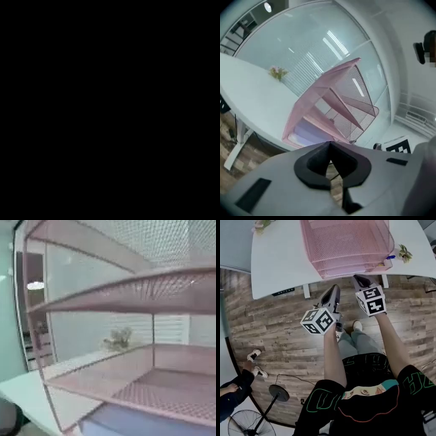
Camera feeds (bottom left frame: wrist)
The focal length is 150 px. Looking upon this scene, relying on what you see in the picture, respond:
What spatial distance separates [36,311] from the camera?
6.00 inches

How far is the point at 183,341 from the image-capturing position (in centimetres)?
61.8

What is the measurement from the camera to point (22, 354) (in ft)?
6.206

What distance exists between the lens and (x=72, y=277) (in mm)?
1123

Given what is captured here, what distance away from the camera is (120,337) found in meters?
0.734

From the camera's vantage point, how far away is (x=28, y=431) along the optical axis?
1.281 m

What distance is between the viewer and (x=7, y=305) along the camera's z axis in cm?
185.8

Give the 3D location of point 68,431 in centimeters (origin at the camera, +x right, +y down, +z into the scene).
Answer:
(-6.2, 13.8, 18.6)

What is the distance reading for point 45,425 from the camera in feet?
0.663

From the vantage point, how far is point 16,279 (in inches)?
77.51
